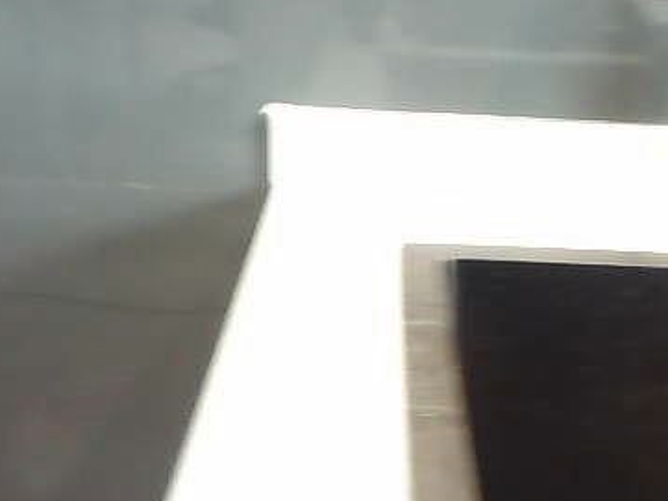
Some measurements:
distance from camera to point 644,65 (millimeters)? Roughly 599 millimeters.
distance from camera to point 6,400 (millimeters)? Roughly 729 millimeters.
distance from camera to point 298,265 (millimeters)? Roughly 502 millimeters.
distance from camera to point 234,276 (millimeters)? Roughly 678 millimeters.
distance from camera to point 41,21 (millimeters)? Roughly 608 millimeters.
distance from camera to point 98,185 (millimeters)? Roughly 653 millimeters.
